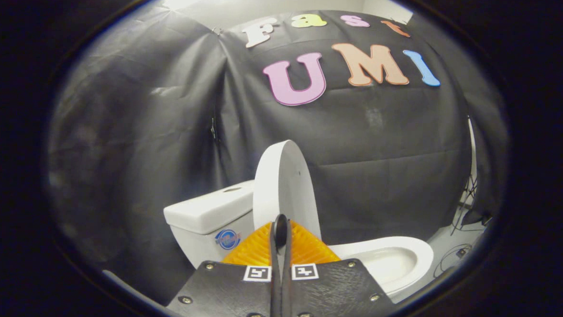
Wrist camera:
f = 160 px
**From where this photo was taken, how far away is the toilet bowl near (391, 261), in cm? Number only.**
27

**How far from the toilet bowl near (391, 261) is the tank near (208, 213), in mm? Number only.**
511

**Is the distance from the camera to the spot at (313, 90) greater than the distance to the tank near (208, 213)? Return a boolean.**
True

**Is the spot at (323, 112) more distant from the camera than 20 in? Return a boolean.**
True

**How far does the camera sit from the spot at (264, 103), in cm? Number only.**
76

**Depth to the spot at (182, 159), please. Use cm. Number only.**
51

